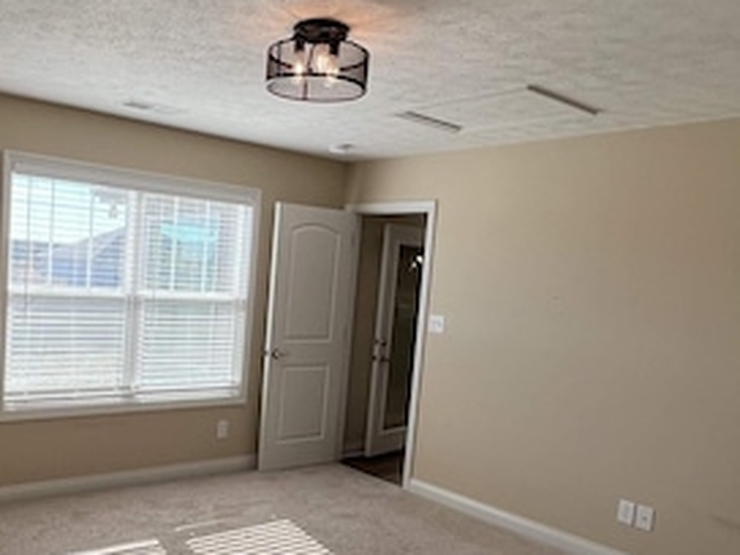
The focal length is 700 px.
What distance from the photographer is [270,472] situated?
5.20 meters

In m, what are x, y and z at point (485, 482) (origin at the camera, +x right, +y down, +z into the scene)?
(0.70, 1.37, 4.76)

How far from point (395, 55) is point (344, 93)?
0.44 meters

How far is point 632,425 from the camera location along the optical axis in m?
4.21

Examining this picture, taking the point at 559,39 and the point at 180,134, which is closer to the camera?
the point at 559,39

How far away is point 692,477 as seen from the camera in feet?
13.0

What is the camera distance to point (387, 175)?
553 cm

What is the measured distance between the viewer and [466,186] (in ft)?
16.5

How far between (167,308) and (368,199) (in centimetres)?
186

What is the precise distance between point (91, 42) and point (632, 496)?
3625 millimetres

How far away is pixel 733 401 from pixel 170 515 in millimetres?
3070

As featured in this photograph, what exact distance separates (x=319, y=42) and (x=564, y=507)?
3.15m

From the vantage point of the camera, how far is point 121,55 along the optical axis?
3.00m

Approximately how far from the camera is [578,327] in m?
4.45

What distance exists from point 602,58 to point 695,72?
436 mm

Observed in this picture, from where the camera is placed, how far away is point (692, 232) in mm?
4102

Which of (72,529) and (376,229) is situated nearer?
(72,529)

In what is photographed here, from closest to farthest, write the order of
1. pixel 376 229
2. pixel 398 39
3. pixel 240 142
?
pixel 398 39
pixel 240 142
pixel 376 229

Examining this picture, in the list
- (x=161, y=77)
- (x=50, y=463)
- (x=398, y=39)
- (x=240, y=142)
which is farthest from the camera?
(x=240, y=142)

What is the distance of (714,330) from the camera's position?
3.99m

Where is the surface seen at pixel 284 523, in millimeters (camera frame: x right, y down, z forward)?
(-551, 1516, 4137)

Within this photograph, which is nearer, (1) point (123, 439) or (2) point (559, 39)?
(2) point (559, 39)

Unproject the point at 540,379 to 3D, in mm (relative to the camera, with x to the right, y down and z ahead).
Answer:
(976, 655, 4594)
